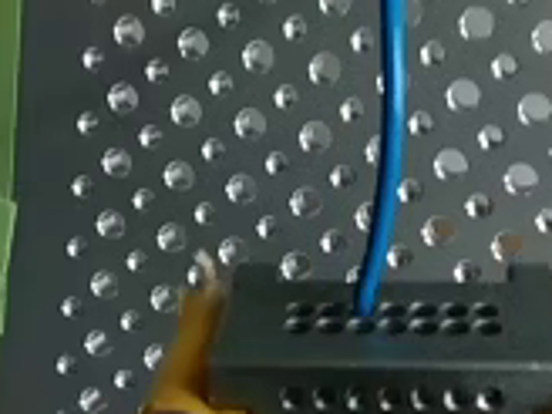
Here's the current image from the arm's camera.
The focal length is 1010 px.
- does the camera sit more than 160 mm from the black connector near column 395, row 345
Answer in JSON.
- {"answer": false}
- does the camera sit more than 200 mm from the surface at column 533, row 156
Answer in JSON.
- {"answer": true}
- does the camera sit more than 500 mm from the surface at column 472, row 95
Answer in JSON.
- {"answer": false}
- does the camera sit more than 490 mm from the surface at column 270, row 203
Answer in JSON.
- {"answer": false}
